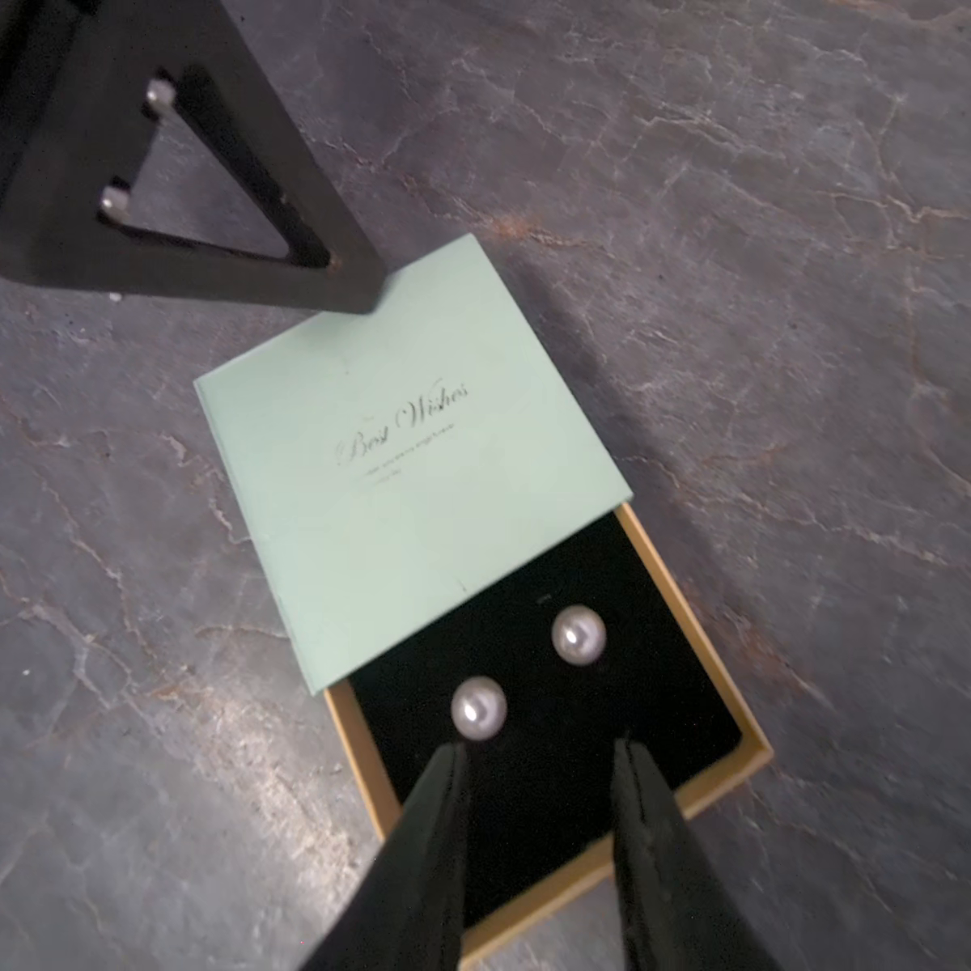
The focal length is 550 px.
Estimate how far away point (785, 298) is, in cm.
18.9
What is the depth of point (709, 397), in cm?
18.1
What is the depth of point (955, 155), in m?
0.201
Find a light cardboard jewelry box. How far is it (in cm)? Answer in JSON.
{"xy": [430, 490], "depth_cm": 14.0}
